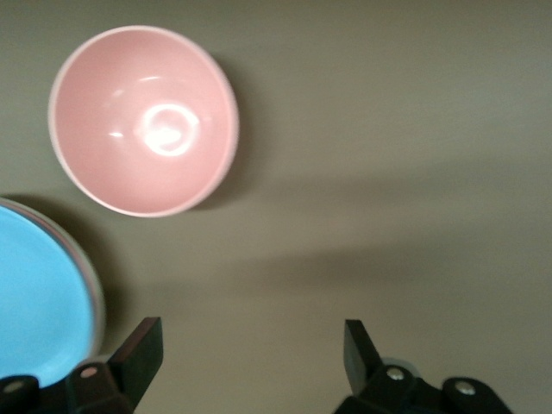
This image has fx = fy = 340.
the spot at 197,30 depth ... 28.6 cm
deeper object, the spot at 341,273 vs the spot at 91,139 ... the spot at 341,273
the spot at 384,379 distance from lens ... 10.5 cm
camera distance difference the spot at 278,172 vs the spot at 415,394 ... 20.0 cm
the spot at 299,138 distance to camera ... 29.7 cm
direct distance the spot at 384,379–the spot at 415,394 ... 1.0 cm
